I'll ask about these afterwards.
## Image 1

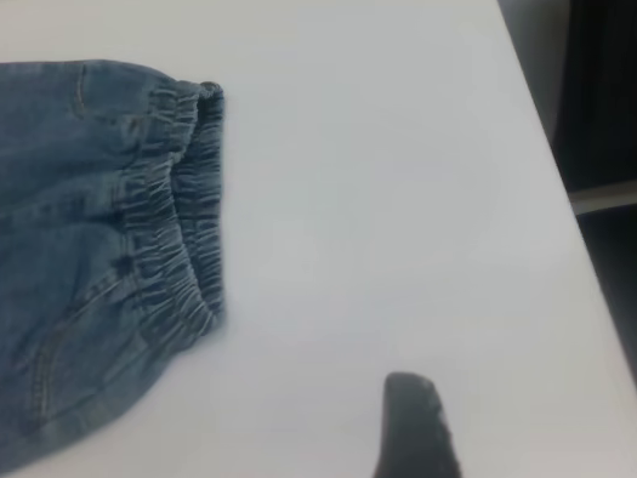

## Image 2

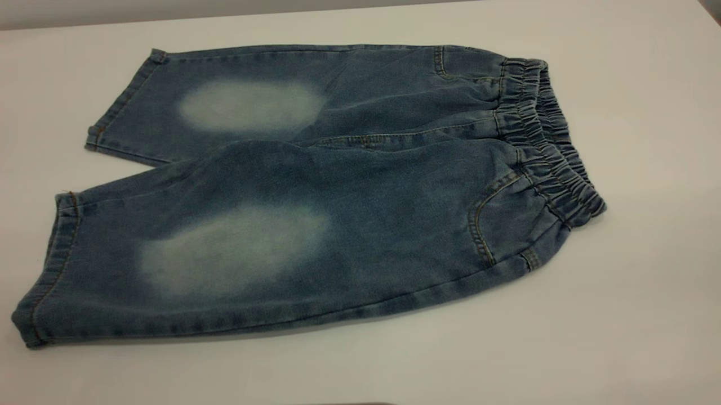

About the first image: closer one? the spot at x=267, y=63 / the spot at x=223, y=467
Out of the spot at x=267, y=63 and the spot at x=223, y=467, closest to the camera is the spot at x=223, y=467.
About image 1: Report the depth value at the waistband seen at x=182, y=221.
The z-distance from the camera to the waistband seen at x=182, y=221 is 52.3 cm.
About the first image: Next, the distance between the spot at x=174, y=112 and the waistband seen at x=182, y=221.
A string stretched from the spot at x=174, y=112 to the waistband seen at x=182, y=221 would measure 10.9 cm.
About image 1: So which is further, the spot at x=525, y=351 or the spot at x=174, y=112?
Given the spot at x=525, y=351 and the spot at x=174, y=112, the farther one from the lens is the spot at x=174, y=112.
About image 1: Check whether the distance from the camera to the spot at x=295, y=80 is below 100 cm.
yes
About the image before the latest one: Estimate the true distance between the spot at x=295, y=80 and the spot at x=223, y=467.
Taking depth into account, the spot at x=295, y=80 and the spot at x=223, y=467 are 31.4 cm apart.
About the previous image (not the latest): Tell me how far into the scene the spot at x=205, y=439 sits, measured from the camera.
The range from the camera to the spot at x=205, y=439 is 43.4 cm.
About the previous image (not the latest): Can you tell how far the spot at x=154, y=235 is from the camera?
The distance between the lens and the spot at x=154, y=235 is 51.4 cm.
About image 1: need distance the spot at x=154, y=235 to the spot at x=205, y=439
In the real scene, the spot at x=154, y=235 and the spot at x=205, y=439 are separated by 15.2 cm, point to point.
